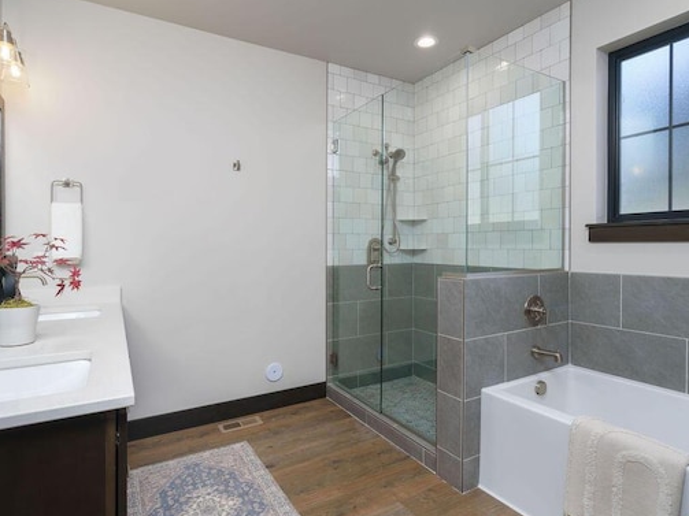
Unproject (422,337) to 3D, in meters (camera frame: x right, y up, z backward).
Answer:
(0.58, -0.59, -2.94)

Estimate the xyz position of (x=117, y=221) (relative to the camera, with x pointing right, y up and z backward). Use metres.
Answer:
(-1.38, 0.22, -2.42)

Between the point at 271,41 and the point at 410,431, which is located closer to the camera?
the point at 410,431

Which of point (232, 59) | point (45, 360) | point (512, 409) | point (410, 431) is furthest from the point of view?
point (232, 59)

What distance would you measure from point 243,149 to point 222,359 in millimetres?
1467

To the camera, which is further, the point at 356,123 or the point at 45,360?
the point at 356,123

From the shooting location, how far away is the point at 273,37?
2.74m

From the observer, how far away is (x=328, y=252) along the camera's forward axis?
10.4 ft

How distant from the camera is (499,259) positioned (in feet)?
7.53

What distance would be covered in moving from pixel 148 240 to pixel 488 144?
85.7 inches

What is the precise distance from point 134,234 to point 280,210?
97cm

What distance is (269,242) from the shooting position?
115 inches

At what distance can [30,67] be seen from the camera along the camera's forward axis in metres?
2.22

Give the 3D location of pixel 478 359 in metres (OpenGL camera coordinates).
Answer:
(0.67, -0.51, -1.98)

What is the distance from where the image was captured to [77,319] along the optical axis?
1.88 meters

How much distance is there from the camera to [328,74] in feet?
10.3

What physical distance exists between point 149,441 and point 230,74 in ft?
8.06

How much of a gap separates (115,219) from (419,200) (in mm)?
2012

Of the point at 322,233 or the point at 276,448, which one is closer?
the point at 276,448

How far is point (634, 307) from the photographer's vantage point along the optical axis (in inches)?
82.0

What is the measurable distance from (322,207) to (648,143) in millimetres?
2076

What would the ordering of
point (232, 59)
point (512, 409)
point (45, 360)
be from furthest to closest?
point (232, 59), point (512, 409), point (45, 360)

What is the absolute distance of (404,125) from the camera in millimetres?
3025
